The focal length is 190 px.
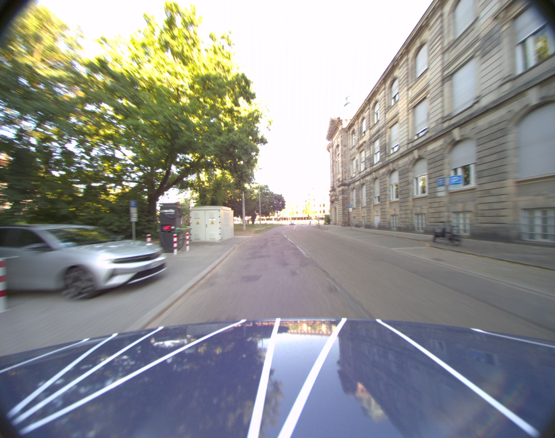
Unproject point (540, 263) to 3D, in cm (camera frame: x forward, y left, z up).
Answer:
(623, -836, -136)

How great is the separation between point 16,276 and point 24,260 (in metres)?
0.50

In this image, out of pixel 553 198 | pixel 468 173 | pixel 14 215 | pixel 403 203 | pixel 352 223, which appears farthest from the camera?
pixel 352 223

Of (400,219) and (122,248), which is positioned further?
(400,219)

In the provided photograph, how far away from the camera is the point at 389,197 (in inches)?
764

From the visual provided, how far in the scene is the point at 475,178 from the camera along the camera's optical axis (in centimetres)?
1111

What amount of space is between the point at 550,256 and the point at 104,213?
793 inches

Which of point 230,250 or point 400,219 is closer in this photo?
point 230,250

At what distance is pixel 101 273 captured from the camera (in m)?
3.72

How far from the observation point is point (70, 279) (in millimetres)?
3663

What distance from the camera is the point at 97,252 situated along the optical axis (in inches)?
168

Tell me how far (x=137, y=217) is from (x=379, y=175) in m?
22.0

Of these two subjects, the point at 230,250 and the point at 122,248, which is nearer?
the point at 122,248

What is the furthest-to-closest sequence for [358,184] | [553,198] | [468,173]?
[358,184] > [468,173] > [553,198]

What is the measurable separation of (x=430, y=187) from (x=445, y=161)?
1.85 metres

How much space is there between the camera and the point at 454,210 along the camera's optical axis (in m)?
12.1

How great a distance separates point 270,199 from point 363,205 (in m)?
26.1

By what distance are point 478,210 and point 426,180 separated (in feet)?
15.8

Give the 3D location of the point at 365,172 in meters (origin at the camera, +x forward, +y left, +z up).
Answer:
(24.42, -10.91, 6.05)

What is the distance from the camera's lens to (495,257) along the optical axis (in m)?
7.30

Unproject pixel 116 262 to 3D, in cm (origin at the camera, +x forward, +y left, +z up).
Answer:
(399, 331, -84)

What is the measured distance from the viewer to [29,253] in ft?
11.8

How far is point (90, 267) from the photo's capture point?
3.70m
